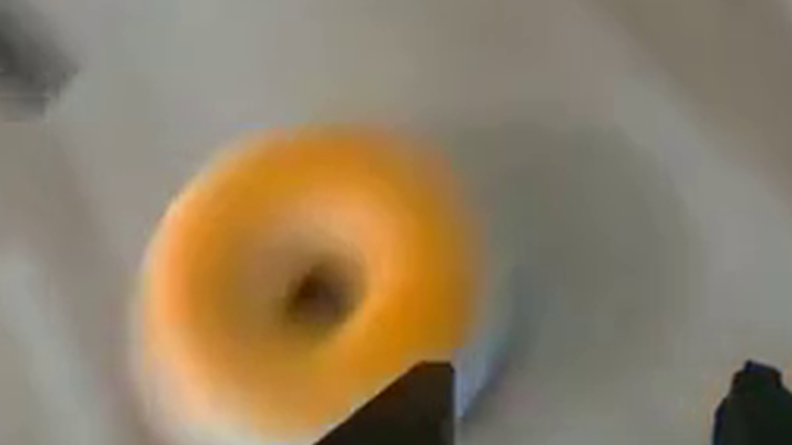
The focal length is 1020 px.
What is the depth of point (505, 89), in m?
0.150
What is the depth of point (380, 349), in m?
0.124
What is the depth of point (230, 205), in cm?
13.2
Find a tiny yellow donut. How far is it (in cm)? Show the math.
Location: (308, 271)
Edge pixels: (142, 375), (455, 184)
Apparent span = sqrt((455 - 142)^2 + (375 - 184)^2) = 367 px
Physical span ≈ 4.8 cm
Distance = focal length * physical span / apparent span = 1020 * 4.8 / 367 = 13.3 cm
